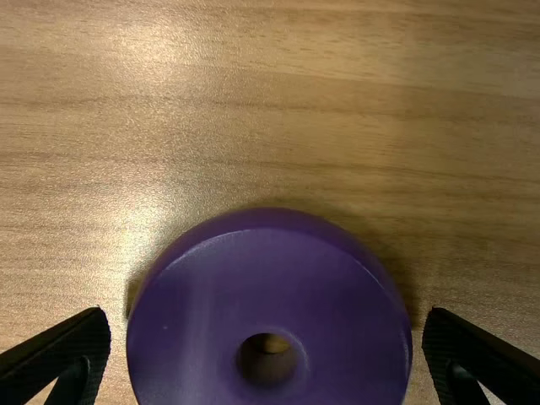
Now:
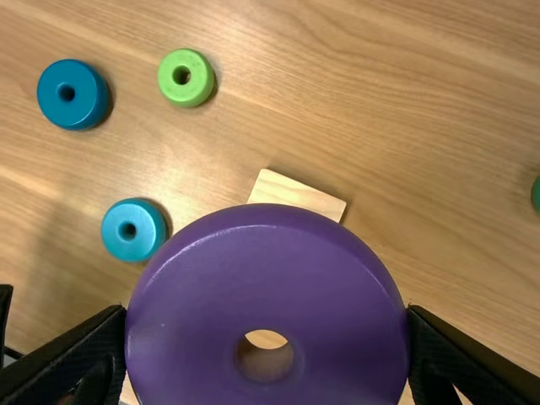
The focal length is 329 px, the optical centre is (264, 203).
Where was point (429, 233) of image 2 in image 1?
out of view
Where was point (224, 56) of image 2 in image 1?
out of view
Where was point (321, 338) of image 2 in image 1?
moved
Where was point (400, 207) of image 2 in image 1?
out of view
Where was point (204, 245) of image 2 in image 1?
moved
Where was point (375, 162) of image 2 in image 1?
out of view
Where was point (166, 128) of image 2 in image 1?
out of view
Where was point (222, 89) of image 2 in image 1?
out of view
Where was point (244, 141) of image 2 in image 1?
out of view
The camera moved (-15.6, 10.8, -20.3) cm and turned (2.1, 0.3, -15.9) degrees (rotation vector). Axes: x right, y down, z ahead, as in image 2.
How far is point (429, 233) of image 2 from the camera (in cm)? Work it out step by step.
In image 1: out of view, so can't triangulate
Estimated depth ≈ 30.8 cm
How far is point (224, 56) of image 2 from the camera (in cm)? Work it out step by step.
In image 1: out of view, so can't triangulate
Estimated depth ≈ 31.3 cm
